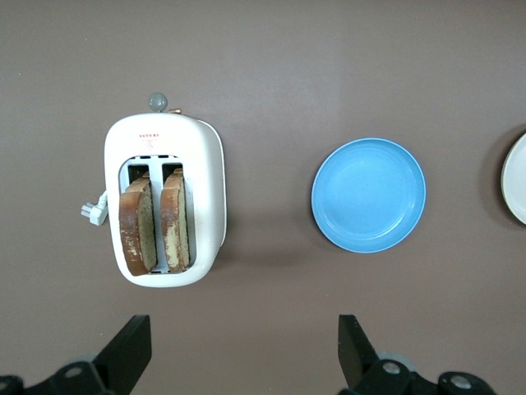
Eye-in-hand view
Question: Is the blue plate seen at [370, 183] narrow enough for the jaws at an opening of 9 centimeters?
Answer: No.

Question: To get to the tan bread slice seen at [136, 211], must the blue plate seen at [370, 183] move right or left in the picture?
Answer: Left.

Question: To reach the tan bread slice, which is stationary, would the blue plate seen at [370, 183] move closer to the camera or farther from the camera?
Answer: Closer.

